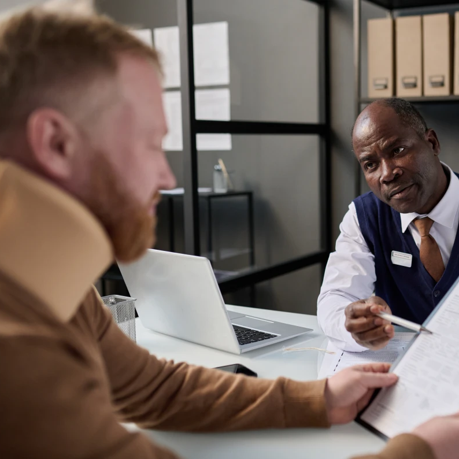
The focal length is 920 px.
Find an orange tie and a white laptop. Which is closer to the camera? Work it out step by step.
Orange tie: at (430, 250), depth: about 204.7 cm
White laptop: at (195, 305), depth: about 173.0 cm
Depths: 173.0 < 204.7
Closer to the camera: white laptop
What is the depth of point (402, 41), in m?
2.89
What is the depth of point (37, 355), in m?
1.04
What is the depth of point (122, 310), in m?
1.78
